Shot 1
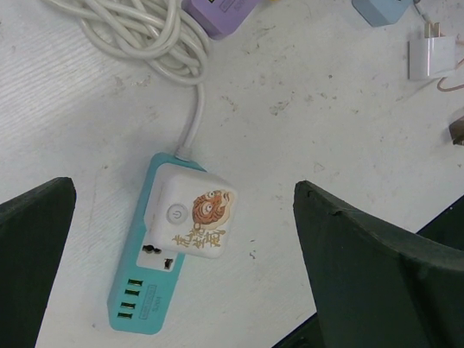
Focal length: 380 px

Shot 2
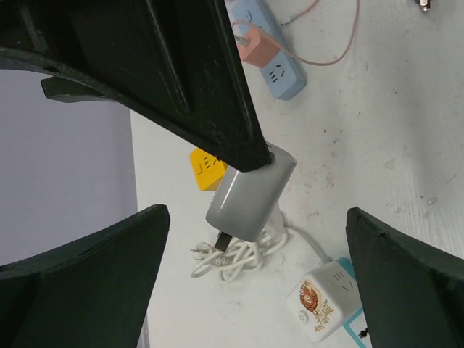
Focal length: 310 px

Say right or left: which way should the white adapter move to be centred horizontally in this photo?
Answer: left
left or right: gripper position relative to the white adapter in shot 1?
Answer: left
